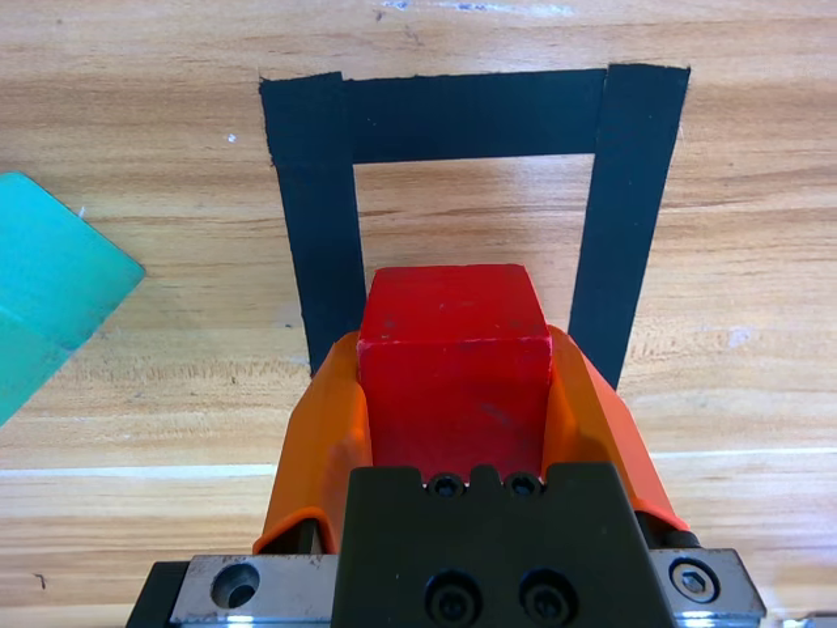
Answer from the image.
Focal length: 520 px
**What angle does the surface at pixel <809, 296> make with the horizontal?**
0°

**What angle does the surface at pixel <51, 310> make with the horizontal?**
89°

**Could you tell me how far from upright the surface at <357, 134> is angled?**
90°

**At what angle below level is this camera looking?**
59°

